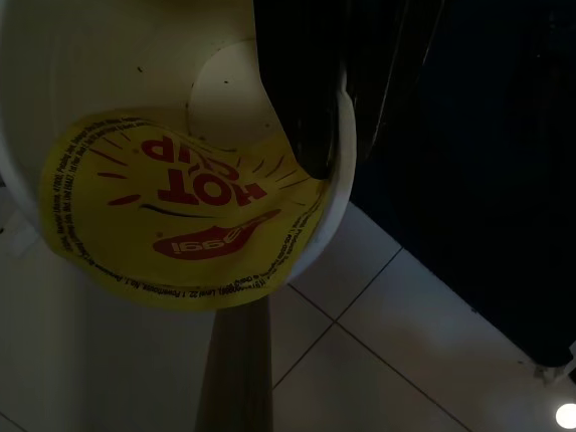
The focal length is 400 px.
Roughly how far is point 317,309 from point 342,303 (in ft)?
0.155

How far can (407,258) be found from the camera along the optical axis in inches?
27.46

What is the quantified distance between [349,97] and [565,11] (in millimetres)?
743

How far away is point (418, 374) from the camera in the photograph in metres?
0.730

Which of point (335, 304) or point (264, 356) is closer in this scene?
point (264, 356)

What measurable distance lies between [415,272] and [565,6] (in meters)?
0.477

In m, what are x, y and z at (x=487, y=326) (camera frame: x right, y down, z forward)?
(0.352, 0.195, 0.702)

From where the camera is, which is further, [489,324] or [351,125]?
[489,324]

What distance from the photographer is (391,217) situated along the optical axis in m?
0.688

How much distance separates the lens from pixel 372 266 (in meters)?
0.707

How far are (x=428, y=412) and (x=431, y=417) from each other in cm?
1.2

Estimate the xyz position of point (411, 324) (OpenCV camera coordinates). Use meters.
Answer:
(0.222, 0.194, 0.716)

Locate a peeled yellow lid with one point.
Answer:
(182, 231)

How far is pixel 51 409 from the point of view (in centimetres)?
83.7

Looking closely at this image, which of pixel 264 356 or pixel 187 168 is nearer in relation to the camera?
pixel 187 168

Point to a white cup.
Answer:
[91, 60]

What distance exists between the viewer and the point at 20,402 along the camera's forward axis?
0.837 meters

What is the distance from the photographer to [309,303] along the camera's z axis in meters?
0.729

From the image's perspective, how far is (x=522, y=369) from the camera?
70.7cm
